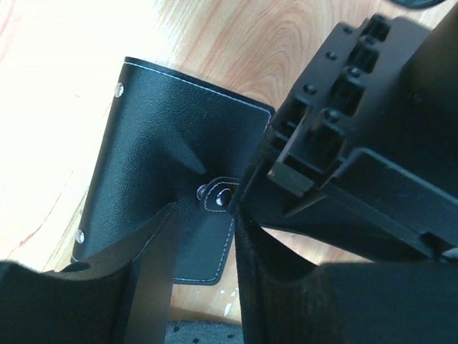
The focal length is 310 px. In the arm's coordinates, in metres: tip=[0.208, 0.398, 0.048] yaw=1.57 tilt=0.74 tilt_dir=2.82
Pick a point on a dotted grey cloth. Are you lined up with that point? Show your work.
Dotted grey cloth: at (187, 329)
Where the gripper would land if lowered vertically: (199, 204)
Gap right in the image ≈ -0.006 m
Gap up in the image ≈ -0.082 m
Image right, in the arm's axes = (cos(yaw), sin(yaw)) = (cos(1.57), sin(1.57)) = (0.001, 1.000)
Image up, in the arm's axes = (-sin(yaw), cos(yaw)) = (-1.000, 0.001)
Move = gap right × image right + gap up × image up = -0.006 × (0.001, 1.000) + (-0.082) × (-1.000, 0.001) = (0.082, -0.006) m
Goal = tip + move = (0.208, 0.398) + (0.082, -0.006) = (0.290, 0.392) m
Distance to move = √(0.082² + (-0.006)²) = 0.082 m
Lined up (within 0.02 m)? 0.082 ≥ 0.02, so no
